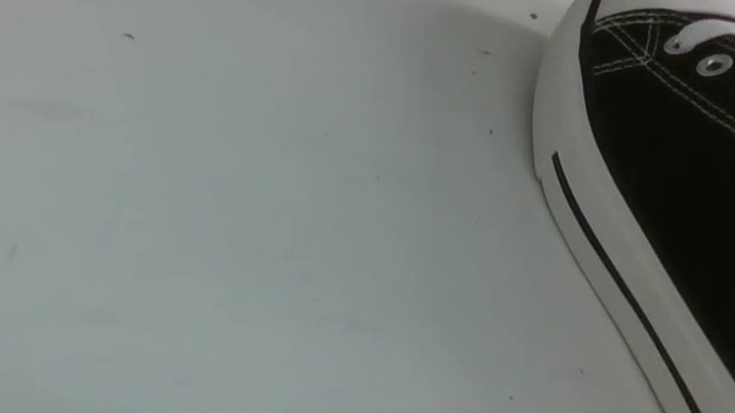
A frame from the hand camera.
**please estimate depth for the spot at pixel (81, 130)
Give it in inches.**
11.7in.

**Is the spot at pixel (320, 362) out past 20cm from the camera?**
Yep.

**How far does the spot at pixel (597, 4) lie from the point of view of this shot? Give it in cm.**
39.3cm.

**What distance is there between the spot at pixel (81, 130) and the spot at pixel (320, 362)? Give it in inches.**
3.6in.

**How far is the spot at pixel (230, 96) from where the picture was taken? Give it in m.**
0.337m.

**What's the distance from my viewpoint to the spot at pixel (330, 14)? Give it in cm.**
39.8cm.

